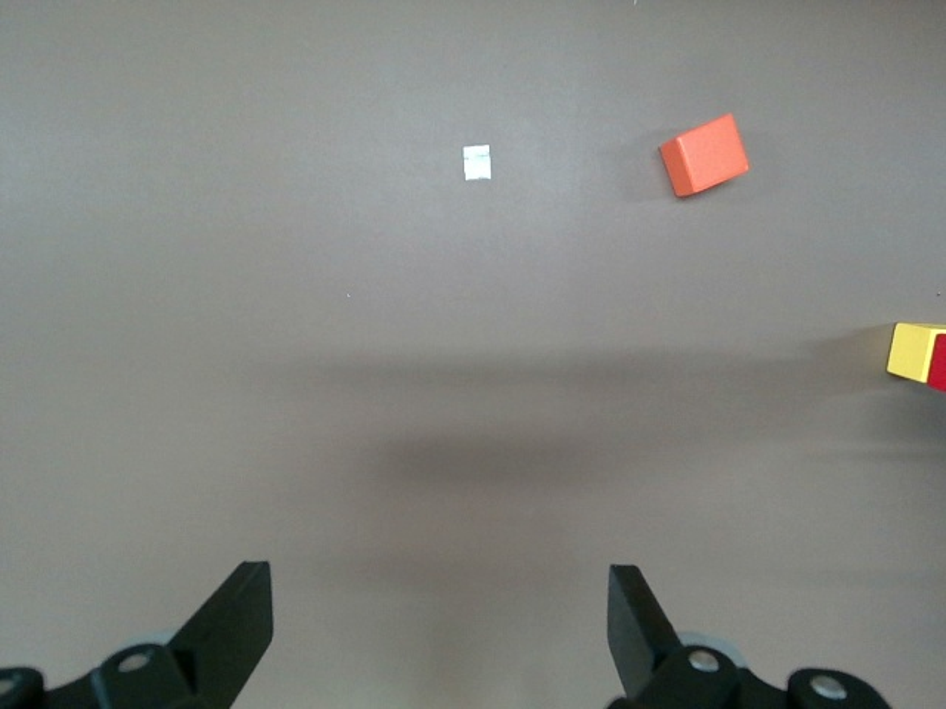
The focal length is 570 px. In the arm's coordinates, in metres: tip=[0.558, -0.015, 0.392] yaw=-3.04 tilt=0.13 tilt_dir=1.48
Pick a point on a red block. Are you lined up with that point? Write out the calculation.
Red block: pixel (704, 155)
Spot straight below the gripper: (477, 336)
Offset right in the image ≈ 0.194 m
Offset up in the image ≈ 0.155 m
Image right, in the arm's axes = (cos(yaw), sin(yaw)) = (cos(-3.04), sin(-3.04)) = (-0.995, -0.101)
Image up, in the arm's axes = (-sin(yaw), cos(yaw)) = (0.101, -0.995)
Move = offset right × image right + offset up × image up = 0.194 × (-0.995, -0.101) + 0.155 × (0.101, -0.995) = (-0.177, -0.174) m
New position = tip + move = (0.558, -0.015) + (-0.177, -0.174) = (0.381, -0.189) m
Length of the move = √((-0.177)² + (-0.174)²) = 0.248 m
Lined up (within 0.02 m)? 0.248 ≥ 0.02, so no
